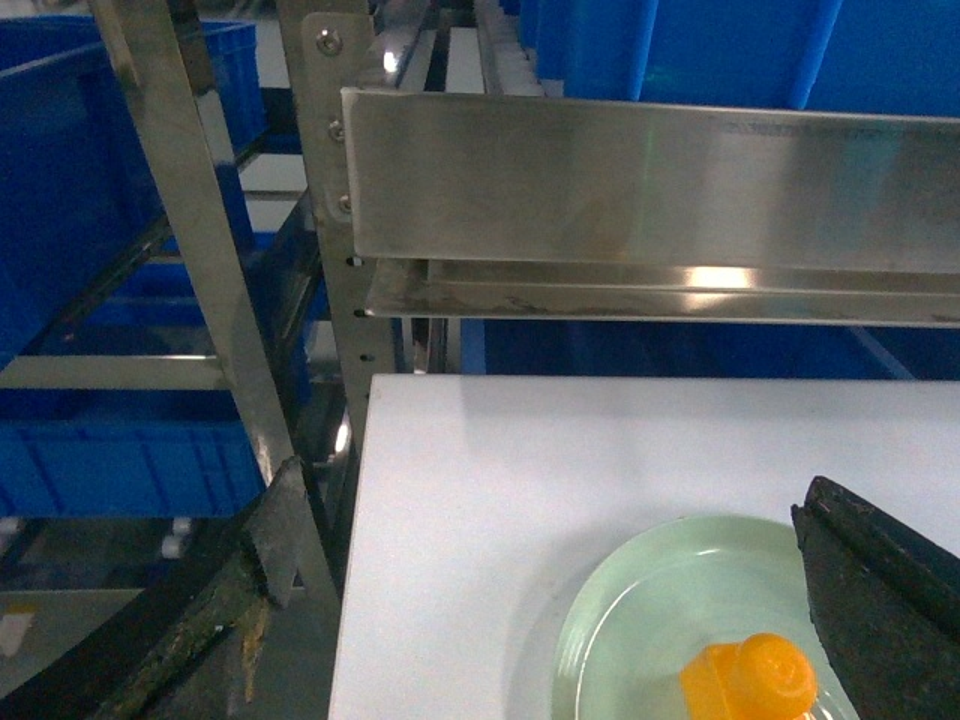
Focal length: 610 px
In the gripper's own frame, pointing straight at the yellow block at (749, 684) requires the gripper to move down.
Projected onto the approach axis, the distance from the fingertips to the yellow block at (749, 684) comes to 44 millimeters.
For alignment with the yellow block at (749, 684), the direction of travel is right.
